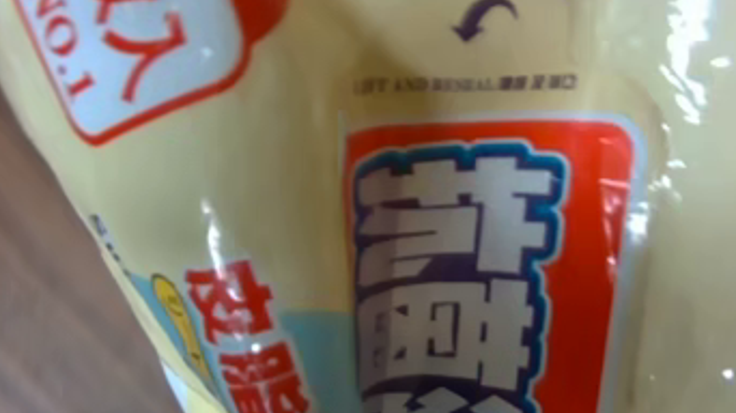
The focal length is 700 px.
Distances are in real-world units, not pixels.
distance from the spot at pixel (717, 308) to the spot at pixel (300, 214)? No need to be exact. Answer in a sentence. It comes to 62 millimetres.
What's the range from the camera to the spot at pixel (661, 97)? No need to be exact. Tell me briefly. About 98 millimetres from the camera.
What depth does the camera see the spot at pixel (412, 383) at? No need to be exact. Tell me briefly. Around 92 millimetres.
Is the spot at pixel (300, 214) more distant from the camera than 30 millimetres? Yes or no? Yes.
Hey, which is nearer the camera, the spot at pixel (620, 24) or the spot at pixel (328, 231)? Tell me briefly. Closer: the spot at pixel (328, 231)
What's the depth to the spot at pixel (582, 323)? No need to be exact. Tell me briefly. Roughly 94 millimetres.
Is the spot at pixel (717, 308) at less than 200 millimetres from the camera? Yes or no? Yes.
